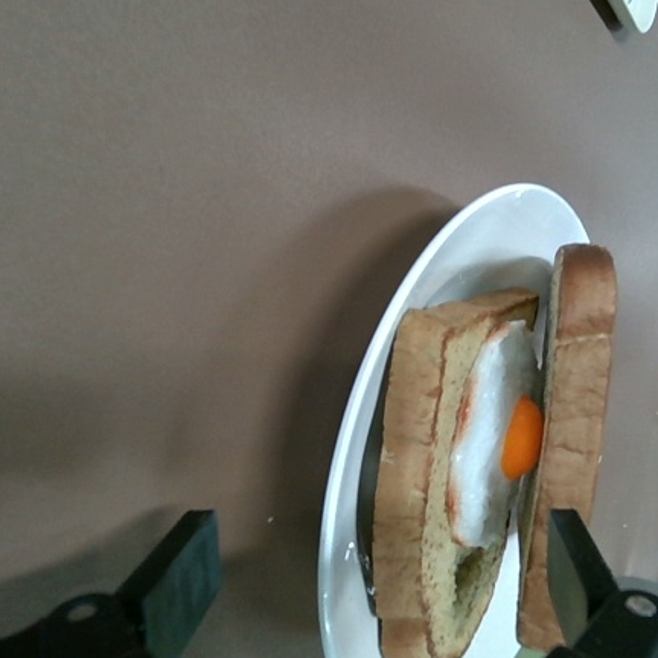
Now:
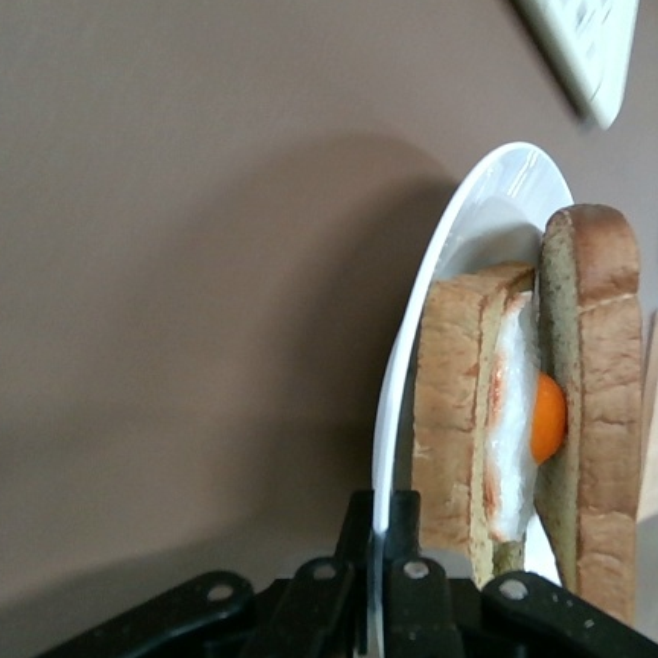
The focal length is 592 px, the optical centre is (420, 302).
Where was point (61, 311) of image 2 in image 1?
[165, 214]
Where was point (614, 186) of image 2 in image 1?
[652, 96]
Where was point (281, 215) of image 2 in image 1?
[337, 128]
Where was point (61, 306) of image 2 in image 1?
[165, 210]
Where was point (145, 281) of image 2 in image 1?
[229, 188]
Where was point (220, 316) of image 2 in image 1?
[291, 220]
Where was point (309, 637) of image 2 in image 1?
on the gripper
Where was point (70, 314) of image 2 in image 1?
[173, 216]
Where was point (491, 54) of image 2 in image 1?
out of view
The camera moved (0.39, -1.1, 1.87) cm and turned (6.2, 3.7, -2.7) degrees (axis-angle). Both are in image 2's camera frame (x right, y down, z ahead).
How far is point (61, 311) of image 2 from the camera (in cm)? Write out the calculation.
In image 1: (165, 214)
Lens distortion: small
Without the rotation = (165, 214) rotated by (-6.2, -3.7, 2.7) degrees = (125, 264)
Disparity in x = 125 − 61 = 64 px
Pixels from centre = 125 − 420 = -295 px
Depth = (focal length × move right − pixels from centre × move ahead) / disparity = (592 × 0.39 − (-295) × 1.87) / 64 = (230.88 − (-551.65)) / 64 = 782.53 / 64 = 12.2 cm
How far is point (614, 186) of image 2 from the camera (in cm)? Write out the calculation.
In image 1: (652, 96)
Lens distortion: small
Without the rotation = (652, 96) rotated by (-6.2, -3.7, 2.7) degrees = (610, 179)
Disparity in y = 179 − 186 = -7 px, too small to triangulate
Depth ≈ 47.0 cm
